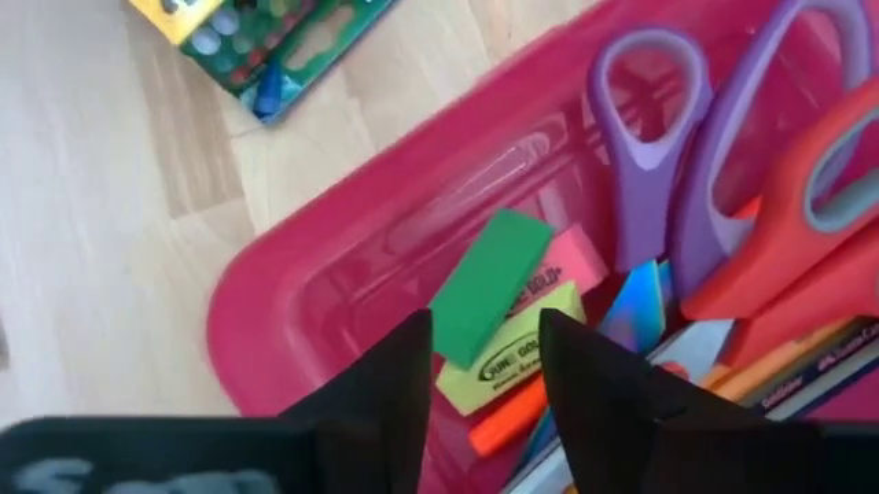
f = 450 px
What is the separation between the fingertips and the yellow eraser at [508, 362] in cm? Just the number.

2.6

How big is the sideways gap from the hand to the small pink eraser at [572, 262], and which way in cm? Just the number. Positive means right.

+2.9

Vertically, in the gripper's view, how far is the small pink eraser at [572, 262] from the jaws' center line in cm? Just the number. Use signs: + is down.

-0.4

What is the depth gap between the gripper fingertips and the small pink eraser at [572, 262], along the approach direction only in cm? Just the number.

3.0

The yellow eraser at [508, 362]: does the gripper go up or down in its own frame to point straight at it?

down

